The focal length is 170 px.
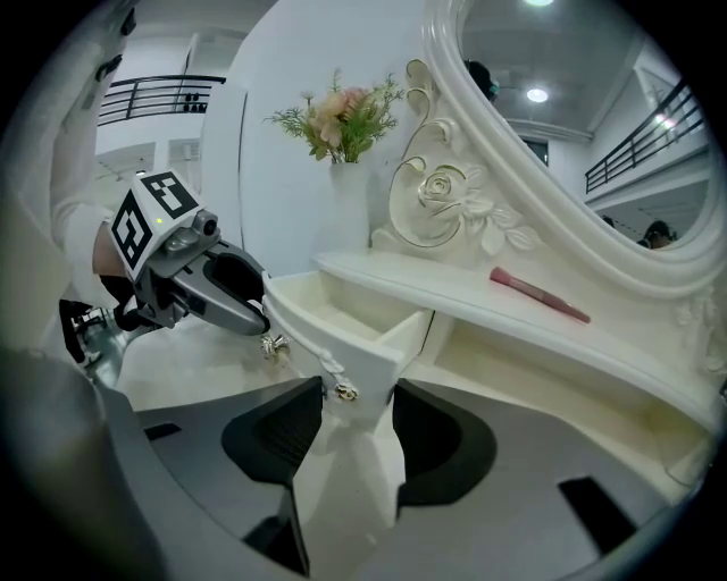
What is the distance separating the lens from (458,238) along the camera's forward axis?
0.205 m

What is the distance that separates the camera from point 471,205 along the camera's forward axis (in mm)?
178

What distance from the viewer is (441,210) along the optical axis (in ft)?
0.632

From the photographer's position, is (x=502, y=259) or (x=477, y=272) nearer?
(x=502, y=259)

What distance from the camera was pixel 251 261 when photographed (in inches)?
7.51

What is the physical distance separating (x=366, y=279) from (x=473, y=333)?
0.566 feet

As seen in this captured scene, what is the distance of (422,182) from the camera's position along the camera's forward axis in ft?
0.702

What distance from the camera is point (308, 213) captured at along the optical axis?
459 mm

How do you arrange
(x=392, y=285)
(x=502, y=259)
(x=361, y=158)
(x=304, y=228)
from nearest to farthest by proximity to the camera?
1. (x=392, y=285)
2. (x=502, y=259)
3. (x=361, y=158)
4. (x=304, y=228)

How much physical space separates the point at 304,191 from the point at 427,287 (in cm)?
47.3

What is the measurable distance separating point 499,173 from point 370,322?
0.747 ft

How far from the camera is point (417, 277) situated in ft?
0.542

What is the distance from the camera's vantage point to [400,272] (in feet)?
0.574

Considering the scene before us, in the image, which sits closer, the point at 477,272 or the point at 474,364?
the point at 474,364

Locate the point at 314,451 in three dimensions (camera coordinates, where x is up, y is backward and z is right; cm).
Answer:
(-11.7, -10.0, -3.6)

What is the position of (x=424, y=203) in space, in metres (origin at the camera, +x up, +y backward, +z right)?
(0.123, -0.208, 0.084)

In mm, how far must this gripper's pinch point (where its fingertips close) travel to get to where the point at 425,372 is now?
104

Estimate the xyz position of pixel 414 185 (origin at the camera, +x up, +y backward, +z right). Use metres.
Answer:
(0.162, -0.223, 0.077)

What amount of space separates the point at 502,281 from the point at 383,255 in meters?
0.162

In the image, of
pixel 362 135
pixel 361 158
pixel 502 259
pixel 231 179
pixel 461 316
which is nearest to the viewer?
pixel 461 316

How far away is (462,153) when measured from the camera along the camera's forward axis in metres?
0.161

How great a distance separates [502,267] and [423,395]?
197 millimetres

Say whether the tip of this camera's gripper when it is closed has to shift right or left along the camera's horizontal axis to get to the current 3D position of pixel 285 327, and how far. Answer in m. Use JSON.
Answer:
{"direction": "left", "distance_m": 0.046}

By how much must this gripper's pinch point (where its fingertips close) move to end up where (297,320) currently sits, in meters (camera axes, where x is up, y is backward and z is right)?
(0.036, -0.001, -0.035)

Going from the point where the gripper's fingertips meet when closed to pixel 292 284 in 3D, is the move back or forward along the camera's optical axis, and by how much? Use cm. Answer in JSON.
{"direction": "forward", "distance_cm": 5.1}

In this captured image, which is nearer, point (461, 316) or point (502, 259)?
point (461, 316)

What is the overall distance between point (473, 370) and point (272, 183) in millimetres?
832
